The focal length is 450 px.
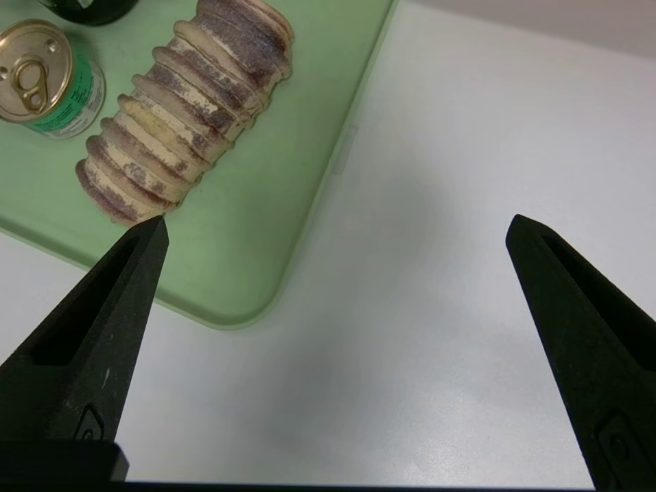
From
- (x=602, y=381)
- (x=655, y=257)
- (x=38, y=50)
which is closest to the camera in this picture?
(x=602, y=381)

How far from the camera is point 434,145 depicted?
262 mm

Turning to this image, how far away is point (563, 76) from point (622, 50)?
0.033 m

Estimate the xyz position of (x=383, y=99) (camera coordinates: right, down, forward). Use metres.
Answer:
(0.033, -0.087, 0.269)

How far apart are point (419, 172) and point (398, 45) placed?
80mm

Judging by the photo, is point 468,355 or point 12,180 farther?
point 12,180

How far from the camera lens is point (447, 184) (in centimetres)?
25.8

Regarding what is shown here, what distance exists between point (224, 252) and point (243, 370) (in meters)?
0.070

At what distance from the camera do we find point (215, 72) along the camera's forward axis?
240 mm

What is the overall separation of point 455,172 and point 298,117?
0.098 meters

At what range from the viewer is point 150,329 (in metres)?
0.267

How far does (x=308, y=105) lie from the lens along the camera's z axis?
0.272 metres

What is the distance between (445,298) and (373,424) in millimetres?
79

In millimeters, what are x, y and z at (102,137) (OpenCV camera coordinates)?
(-128, -62, 244)

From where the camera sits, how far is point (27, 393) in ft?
0.206

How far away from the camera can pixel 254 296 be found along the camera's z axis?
0.261 m

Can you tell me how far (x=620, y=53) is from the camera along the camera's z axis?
257 mm

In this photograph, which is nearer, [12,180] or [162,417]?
[162,417]

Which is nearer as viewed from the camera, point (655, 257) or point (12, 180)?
point (655, 257)

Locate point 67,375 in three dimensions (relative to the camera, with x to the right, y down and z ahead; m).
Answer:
(-0.041, 0.020, 0.067)

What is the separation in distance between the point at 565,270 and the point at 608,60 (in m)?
0.223

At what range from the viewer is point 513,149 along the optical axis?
25.6 centimetres

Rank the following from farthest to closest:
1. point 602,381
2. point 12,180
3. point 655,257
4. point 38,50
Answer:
point 12,180 → point 38,50 → point 655,257 → point 602,381
